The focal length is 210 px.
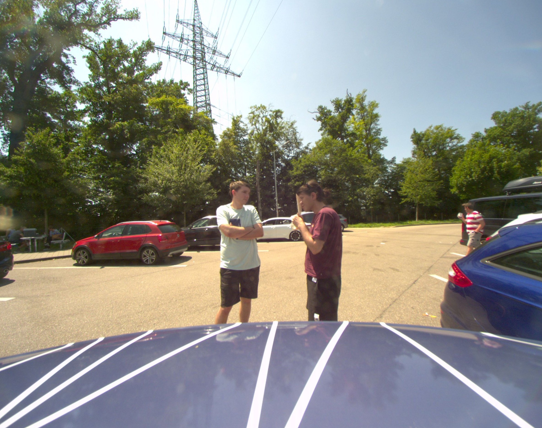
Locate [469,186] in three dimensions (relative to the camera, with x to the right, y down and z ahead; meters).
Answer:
(23.99, -3.37, 24.53)

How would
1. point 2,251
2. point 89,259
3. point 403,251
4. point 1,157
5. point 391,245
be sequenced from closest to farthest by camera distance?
point 2,251 → point 89,259 → point 403,251 → point 391,245 → point 1,157

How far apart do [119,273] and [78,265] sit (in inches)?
78.0

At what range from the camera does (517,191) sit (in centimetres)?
584

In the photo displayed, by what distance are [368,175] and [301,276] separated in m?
26.3

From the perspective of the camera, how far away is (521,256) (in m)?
1.41

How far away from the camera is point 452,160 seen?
3838 centimetres

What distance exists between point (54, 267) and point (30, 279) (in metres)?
1.57

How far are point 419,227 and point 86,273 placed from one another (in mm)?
24551

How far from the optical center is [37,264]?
822 cm

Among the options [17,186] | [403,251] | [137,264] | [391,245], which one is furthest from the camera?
[17,186]

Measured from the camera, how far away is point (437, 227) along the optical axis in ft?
63.4

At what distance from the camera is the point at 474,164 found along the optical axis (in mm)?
23937

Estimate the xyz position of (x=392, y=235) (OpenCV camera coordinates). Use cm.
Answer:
(845, 149, 1415)

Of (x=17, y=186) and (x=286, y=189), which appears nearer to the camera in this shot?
(x=17, y=186)

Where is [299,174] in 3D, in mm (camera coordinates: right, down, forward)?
(3731, -4900, 26208)

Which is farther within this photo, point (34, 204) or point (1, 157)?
point (1, 157)

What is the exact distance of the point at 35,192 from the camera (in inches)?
452

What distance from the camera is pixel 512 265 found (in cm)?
144

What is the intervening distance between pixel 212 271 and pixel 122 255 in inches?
256

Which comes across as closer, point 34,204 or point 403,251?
point 403,251

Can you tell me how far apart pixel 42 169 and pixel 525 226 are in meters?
19.9

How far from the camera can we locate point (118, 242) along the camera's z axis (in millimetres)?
7048
